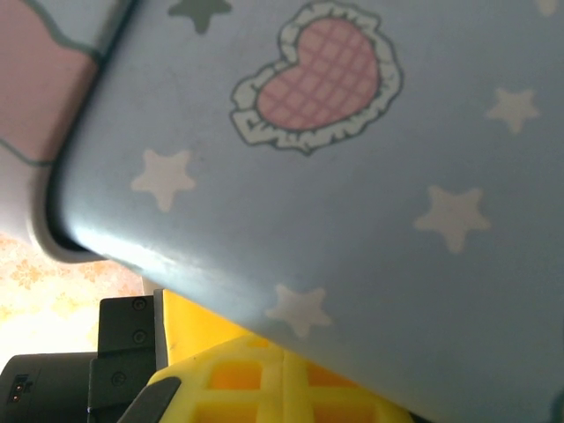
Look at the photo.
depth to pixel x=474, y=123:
5.2 cm
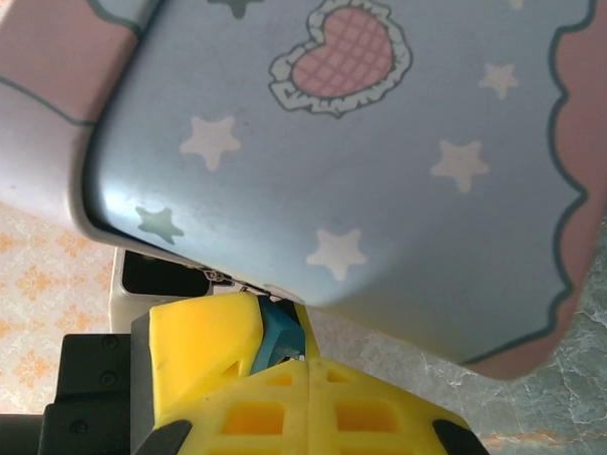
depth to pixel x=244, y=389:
7.5 cm
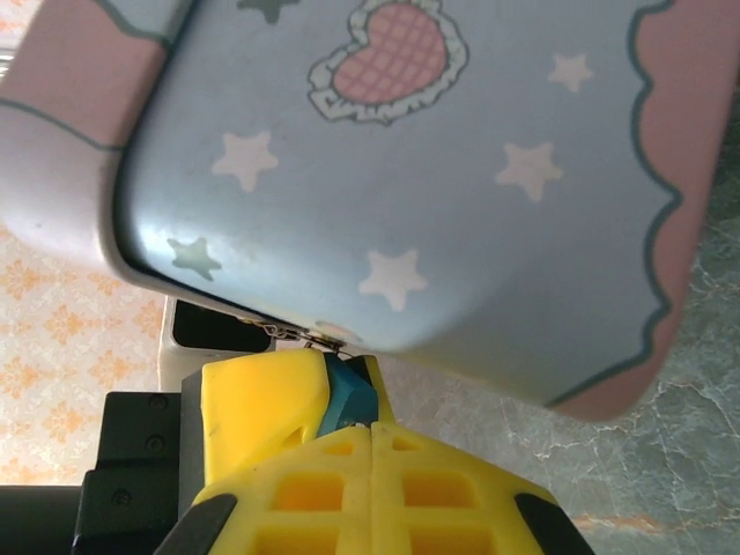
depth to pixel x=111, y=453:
14.2 cm
